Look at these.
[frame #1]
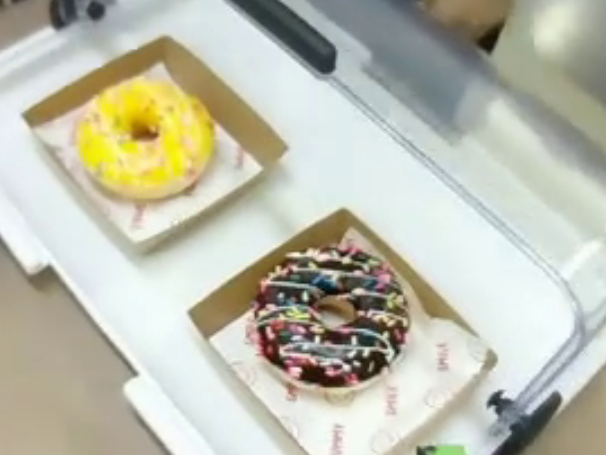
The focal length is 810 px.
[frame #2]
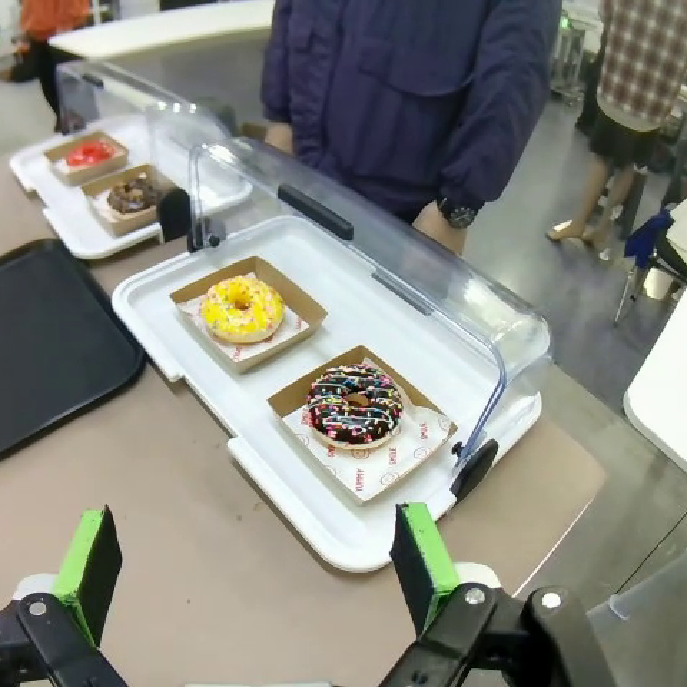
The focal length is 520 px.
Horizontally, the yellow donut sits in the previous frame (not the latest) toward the left.
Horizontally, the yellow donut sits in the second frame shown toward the left.
